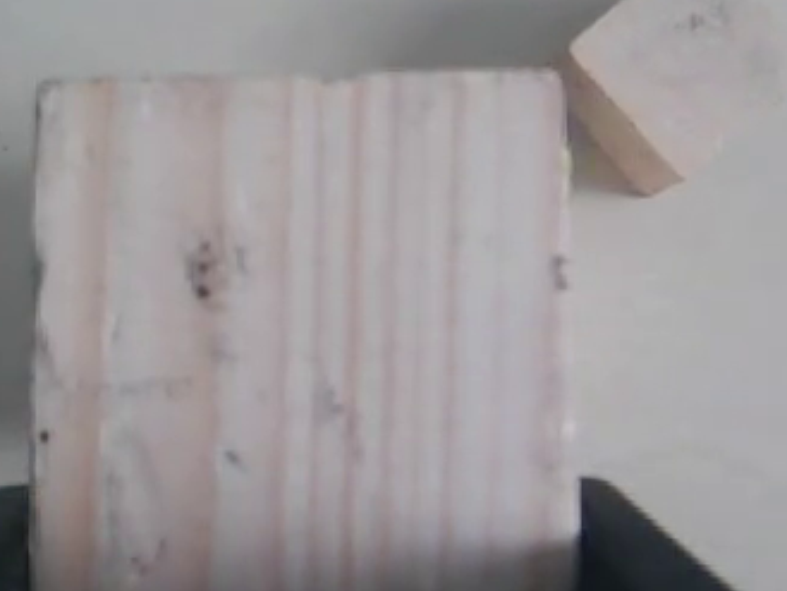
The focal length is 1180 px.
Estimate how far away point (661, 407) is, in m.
0.289
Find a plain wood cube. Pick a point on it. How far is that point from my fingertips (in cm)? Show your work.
Where the fingertips would meet: at (301, 575), depth ≈ 12.0 cm
Plain wood cube: at (690, 56), depth ≈ 25.7 cm
Ahead = object depth − fingertip depth = 25.7 − 12.0 = 13.7 cm
Right of the fingertips ≈ 8.6 cm
Down from the fingertips ≈ -7.4 cm
Distance = √(ahead² + right² + down²) = √(13.7² + 8.6² + (-7.4)²) = 17.8 cm
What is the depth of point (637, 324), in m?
0.291
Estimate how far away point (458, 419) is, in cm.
9.8
